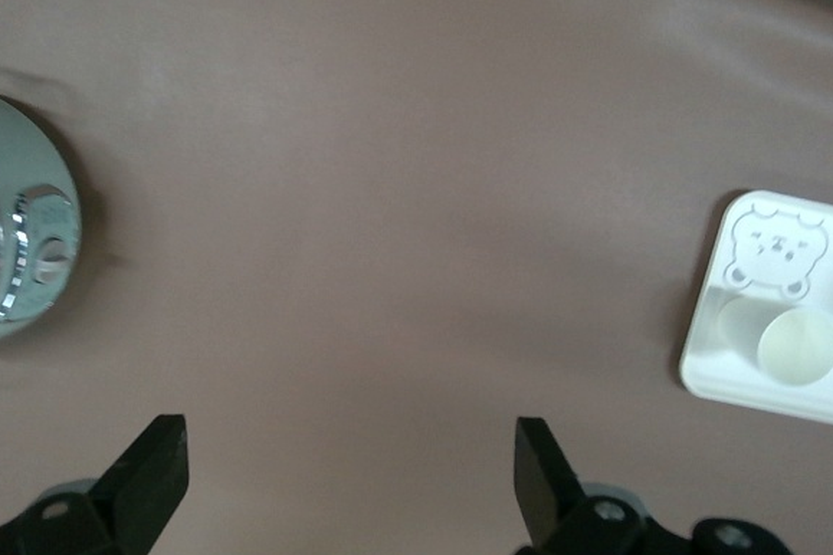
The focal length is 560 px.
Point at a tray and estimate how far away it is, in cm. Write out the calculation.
Position in the image: (711, 348)
Endpoints: (757, 409), (800, 199)
Span in the image = √((800 − 757)² + (409 − 199)²) = 214 px
True span ≈ 22.5 cm
Distance from the camera = focal length × true span ÷ span in the image = 560 × 22.5 ÷ 214 = 58.9 cm
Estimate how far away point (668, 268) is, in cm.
57.5
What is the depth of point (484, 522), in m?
0.609
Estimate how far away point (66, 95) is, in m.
0.544
